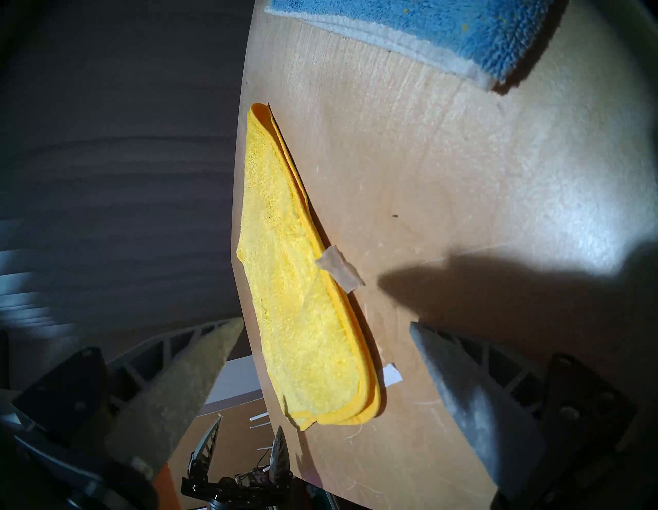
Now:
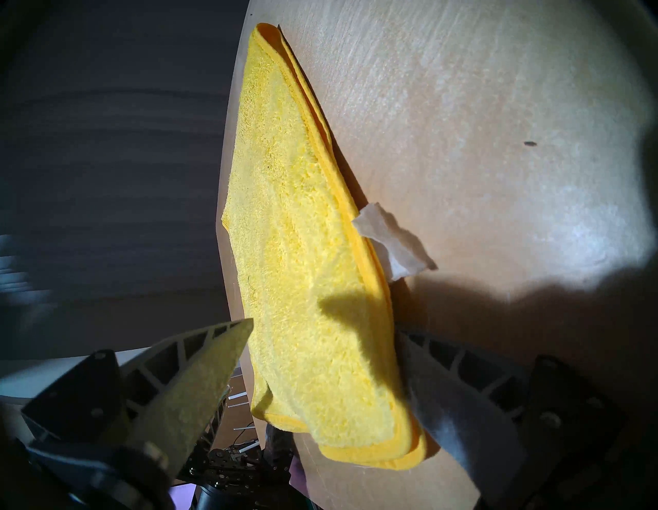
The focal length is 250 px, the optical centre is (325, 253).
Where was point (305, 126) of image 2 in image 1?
[291, 192]
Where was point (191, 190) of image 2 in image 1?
[205, 223]
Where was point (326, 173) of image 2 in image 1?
[305, 226]
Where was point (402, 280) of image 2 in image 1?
[352, 292]
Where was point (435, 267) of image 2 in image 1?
[364, 284]
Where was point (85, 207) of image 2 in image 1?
[106, 244]
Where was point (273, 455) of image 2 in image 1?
moved
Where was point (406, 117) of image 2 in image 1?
[344, 195]
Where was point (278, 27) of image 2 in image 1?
[268, 105]
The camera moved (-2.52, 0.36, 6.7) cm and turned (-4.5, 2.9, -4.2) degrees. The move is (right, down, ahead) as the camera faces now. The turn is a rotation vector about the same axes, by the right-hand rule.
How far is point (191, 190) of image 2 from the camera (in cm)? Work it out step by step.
Match in image 1: (205, 223)
Lens distortion: small
With the camera's turn undone = (205, 223) rotated by (4.5, -2.9, 4.2) degrees = (191, 192)
Shift in y = 192 − 190 = 2 px, too small to triangulate
Depth ≈ 122.5 cm
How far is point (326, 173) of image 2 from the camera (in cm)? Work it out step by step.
Match in image 1: (305, 226)
Lens distortion: small
With the camera's turn undone = (305, 226) rotated by (4.5, -2.9, 4.2) degrees = (295, 204)
Shift in x = 295 − 326 = -31 px
Pixels from centre = 295 − 325 = -30 px
Depth = (focal length × move right − pixels from centre × move ahead) ÷ shift = (250 × (-2.52) − (-30) × 6.7) ÷ (-31) = (-630 − (-201)) ÷ (-31) = -429 ÷ (-31) = 13.8 cm
